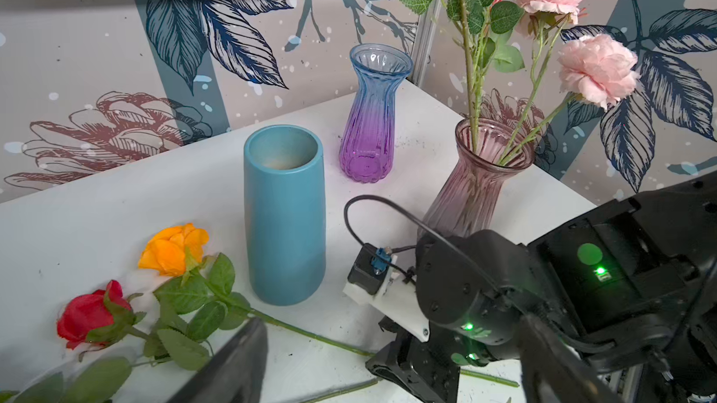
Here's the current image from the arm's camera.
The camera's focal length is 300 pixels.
To bring the blue cylinder vase at (x=283, y=150) and the gripper together by moving only the gripper, which way should it go in the camera view: left or right?
=> left
On which side of the blue cylinder vase at (x=283, y=150), right or left as the camera sees it, should a brace go so it doesn't tip when the gripper pulls it sideways?
=> right
